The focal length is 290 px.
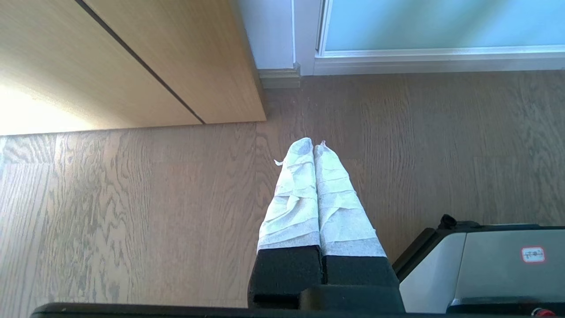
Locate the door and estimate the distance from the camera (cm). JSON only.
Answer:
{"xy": [441, 27], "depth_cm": 61.3}

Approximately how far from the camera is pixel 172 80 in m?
0.50

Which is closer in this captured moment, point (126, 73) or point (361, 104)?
point (126, 73)

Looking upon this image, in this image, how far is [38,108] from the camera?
59.3cm

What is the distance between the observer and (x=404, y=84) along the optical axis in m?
0.78

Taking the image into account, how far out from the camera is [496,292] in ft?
1.45

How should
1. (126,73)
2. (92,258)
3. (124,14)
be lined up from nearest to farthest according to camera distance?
(124,14)
(126,73)
(92,258)

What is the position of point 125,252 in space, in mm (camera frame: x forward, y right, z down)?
(707, -392, 222)

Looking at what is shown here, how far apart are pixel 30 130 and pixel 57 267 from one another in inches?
13.90

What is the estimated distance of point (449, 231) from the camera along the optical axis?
17.57 inches

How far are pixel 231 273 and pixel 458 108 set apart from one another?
0.72m

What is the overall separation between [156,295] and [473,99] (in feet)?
3.11

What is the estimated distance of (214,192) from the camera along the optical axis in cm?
72.9

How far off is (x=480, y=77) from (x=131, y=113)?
0.89 m

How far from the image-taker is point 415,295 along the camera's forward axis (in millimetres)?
452

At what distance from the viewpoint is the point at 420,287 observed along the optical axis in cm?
45.0

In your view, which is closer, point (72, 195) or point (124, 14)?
point (124, 14)

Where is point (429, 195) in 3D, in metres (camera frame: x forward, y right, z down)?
(0.720, 0.366, 0.083)
